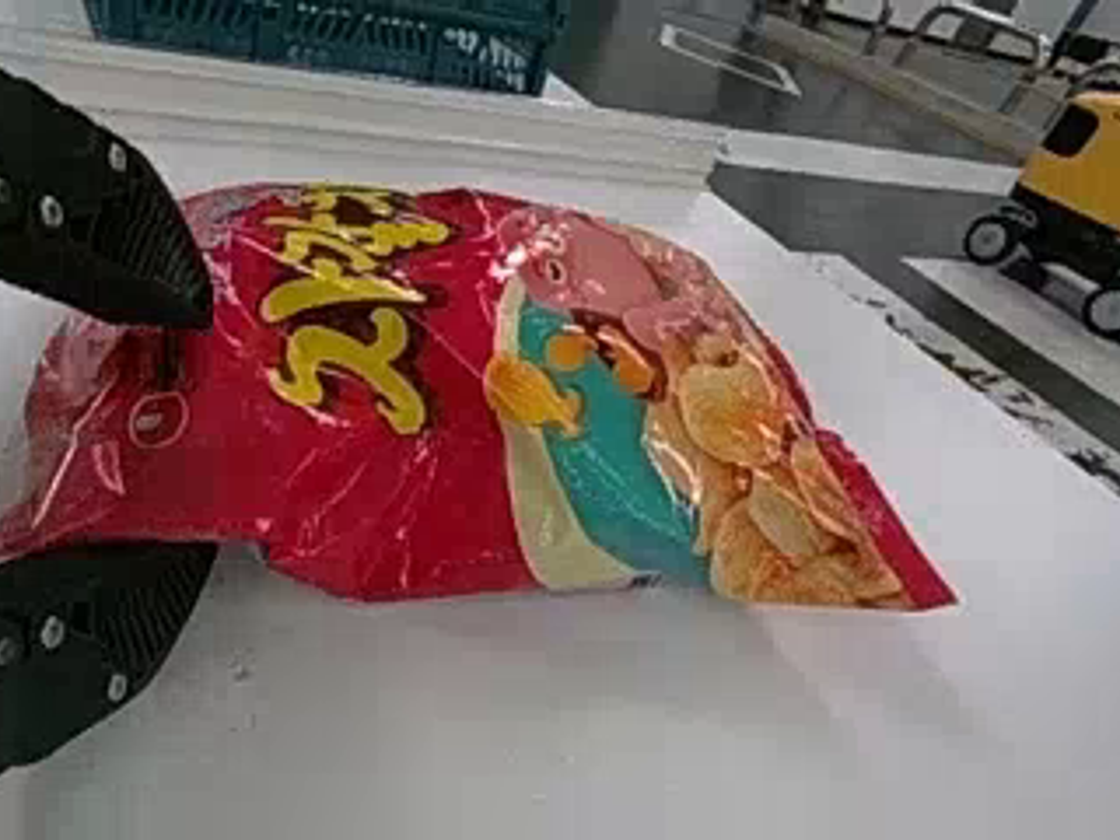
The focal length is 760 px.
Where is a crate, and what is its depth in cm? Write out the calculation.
Position in the image: (344, 36)
Opposite edges: (166, 47), (551, 47)
Size in pixels = 551 - 166 = 385 px
Physical size ≈ 25.5 cm
Depth = focal length * physical size / size in pixels = 760 * 25.5 / 385 = 50.3 cm
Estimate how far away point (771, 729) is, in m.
0.200
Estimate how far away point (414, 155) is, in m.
0.459
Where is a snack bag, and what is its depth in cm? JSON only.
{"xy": [481, 407], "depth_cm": 18.0}
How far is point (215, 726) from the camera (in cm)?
16.7
